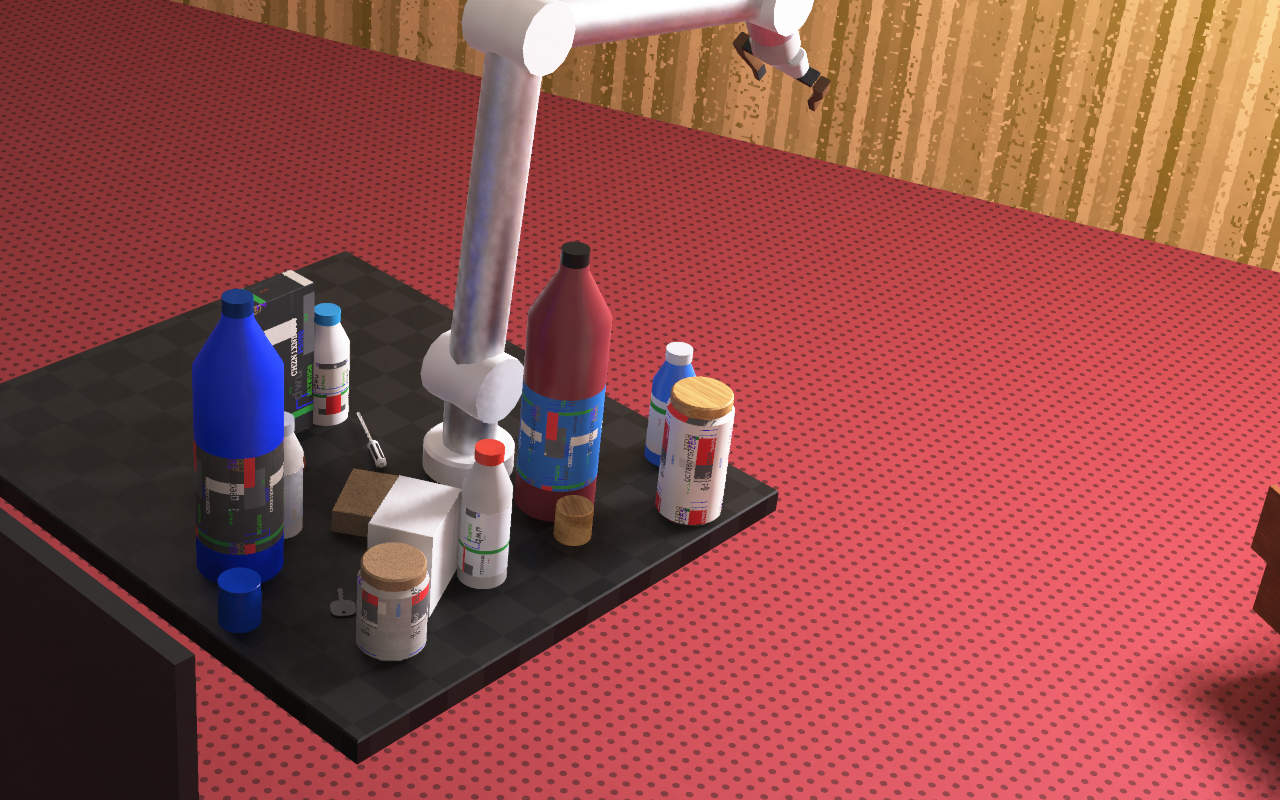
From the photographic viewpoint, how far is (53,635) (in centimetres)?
176.6

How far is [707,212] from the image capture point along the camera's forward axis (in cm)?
467.5

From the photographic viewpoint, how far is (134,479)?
2.213 metres

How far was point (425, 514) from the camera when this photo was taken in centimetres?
203.7

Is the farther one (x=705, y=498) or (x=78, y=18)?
(x=78, y=18)

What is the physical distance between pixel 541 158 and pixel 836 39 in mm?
747

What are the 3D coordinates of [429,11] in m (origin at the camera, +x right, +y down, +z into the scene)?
(-0.531, -0.980, 5.179)

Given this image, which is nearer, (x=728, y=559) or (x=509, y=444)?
(x=509, y=444)

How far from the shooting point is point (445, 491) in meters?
2.074

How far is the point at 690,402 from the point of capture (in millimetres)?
2161

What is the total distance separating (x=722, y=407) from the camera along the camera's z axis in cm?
216.1

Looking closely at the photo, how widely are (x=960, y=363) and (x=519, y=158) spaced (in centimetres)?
224.9

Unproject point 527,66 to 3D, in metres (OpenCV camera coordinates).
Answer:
(-0.111, -0.328, 2.019)

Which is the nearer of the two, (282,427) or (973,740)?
(282,427)

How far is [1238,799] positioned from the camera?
10.277 feet

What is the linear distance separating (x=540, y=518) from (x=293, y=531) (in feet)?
0.869

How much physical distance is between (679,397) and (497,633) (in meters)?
0.322

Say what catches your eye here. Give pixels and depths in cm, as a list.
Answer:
- bottle (563, 388): 213.0 cm
- key (342, 607): 205.3 cm
